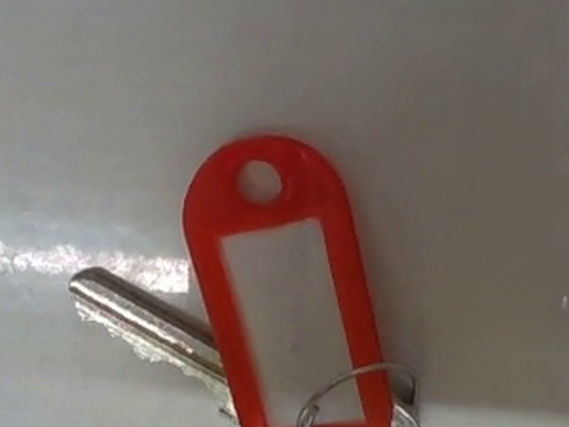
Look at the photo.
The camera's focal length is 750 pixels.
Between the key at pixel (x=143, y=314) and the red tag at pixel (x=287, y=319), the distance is 0.8 inches.
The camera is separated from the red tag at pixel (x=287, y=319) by 4.1 inches.
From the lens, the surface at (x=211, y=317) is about 4.0 inches away.
